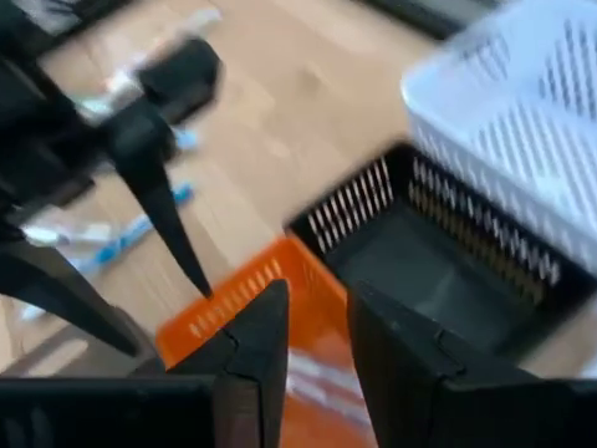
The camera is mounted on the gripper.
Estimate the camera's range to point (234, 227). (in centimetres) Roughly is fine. 35 cm.
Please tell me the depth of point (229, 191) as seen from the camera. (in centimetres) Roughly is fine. 37 cm.
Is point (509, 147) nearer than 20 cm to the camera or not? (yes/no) No.
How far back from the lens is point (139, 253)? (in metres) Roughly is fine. 0.36 m.
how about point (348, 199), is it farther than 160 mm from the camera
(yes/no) Yes.
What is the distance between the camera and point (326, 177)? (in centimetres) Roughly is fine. 36 cm.
